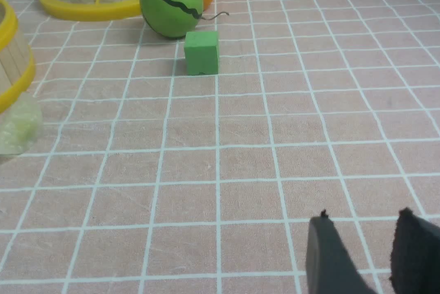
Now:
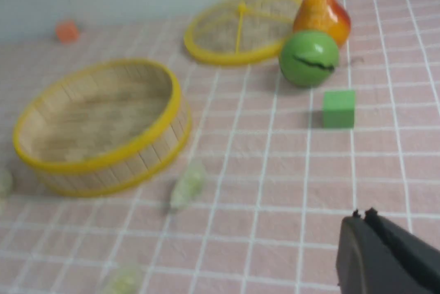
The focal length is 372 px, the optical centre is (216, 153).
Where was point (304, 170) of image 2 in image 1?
[165, 112]
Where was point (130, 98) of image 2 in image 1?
out of view
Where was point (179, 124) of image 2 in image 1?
[11, 62]
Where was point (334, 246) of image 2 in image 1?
[194, 181]
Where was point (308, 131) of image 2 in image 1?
[172, 77]
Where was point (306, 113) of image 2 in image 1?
[170, 62]
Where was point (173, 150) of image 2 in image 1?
[2, 94]
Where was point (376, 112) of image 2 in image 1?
[241, 60]
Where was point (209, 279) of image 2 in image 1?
[33, 233]
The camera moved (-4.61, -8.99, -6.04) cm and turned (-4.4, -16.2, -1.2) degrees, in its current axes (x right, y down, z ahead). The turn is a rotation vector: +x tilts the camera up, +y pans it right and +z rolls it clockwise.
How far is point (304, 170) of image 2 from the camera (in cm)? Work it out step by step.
In image 1: (165, 112)
Lens distortion: small
Corrected for the turn = (165, 112) rotated by (4.4, 16.2, 1.2) degrees = (272, 83)
Shift in y = 83 - 170 = -87 px
Pixels from centre = 83 - 153 = -70 px
Depth = (focal length · move down - pixels from centre · move ahead) / shift = (372 · (-8.99) - (-70) · (-6.04)) / (-87) = (-3344.28 - 422.8) / (-87) = -3767.08 / (-87) = 43.3 cm
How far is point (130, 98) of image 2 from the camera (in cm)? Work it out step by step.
In image 1: out of view, so can't triangulate
Depth ≈ 55.6 cm
